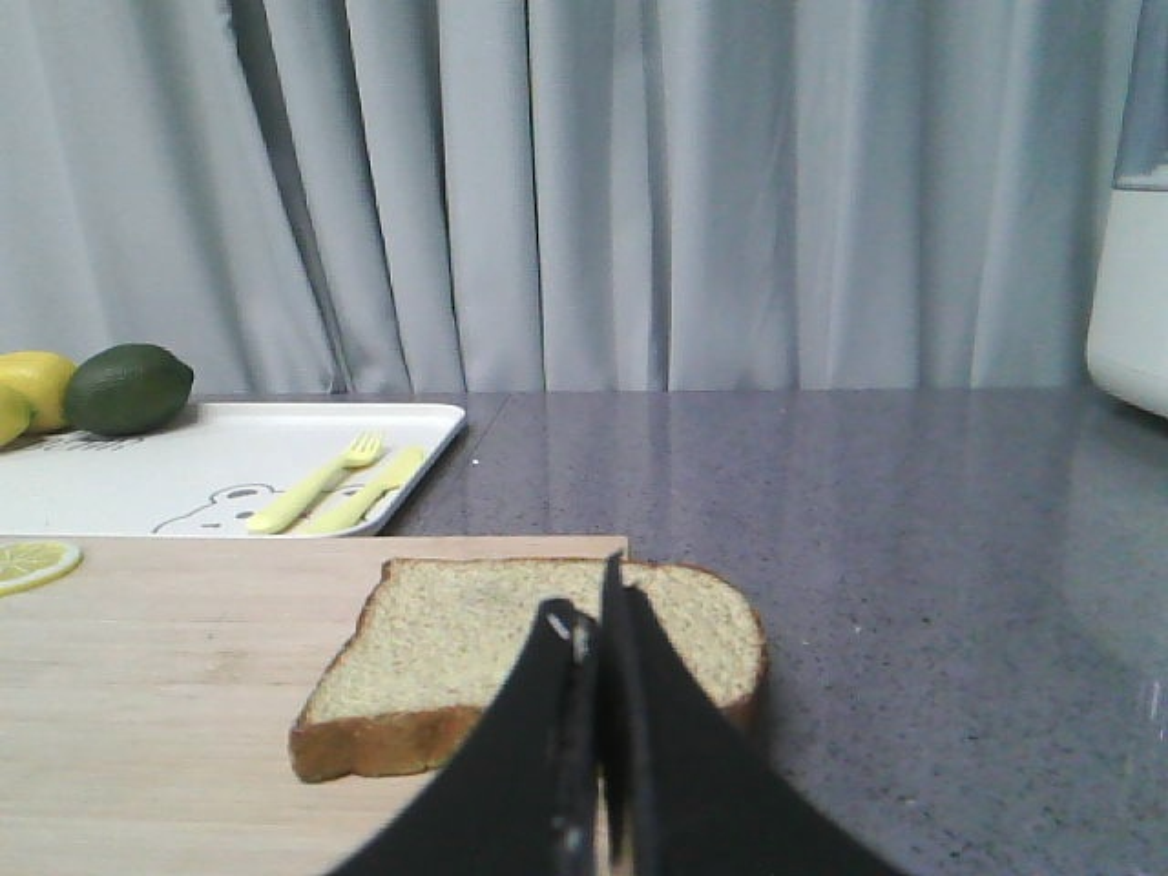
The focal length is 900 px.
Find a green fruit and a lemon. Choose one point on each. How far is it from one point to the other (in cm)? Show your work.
Green fruit: pixel (128, 391), depth ≈ 64.9 cm
Lemon: pixel (39, 375), depth ≈ 66.0 cm
Offset across the image ≈ 7.2 cm
Depth offset = 66.0 - 64.9 = 1.1 cm
Distance = √(offset across the image² + depth offset²) = √(7.2² + 1.1²) = 7.3 cm
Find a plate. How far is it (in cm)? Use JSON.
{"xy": [188, 479], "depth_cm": 57.4}
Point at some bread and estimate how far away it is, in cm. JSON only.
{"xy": [444, 625], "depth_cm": 31.3}
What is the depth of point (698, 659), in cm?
28.7
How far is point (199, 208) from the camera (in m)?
0.772
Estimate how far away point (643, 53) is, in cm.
68.7
